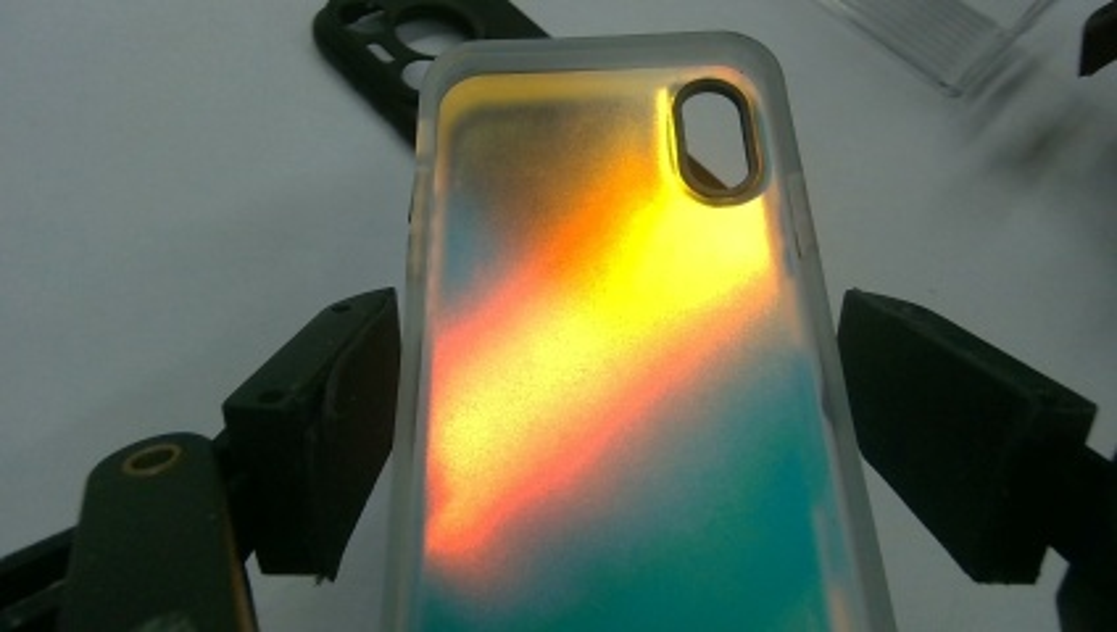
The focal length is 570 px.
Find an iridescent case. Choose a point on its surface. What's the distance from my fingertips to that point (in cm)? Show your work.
Where the fingertips would meet: pixel (609, 326), depth: about 11.2 cm
Iridescent case: pixel (630, 488), depth: about 8.1 cm
Ahead = object depth - fingertip depth = 8.1 - 11.2 = -3.1 cm
Right of the fingertips: about 0.0 cm
Down from the fingertips: about 2.2 cm
Total distance = sqrt(ahead^2 + right^2 + down^2) = sqrt((-3.1)^2 + 0.0^2 + 2.2^2) = 3.8 cm
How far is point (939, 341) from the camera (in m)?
0.071
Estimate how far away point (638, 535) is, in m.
0.079
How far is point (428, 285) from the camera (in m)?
0.093
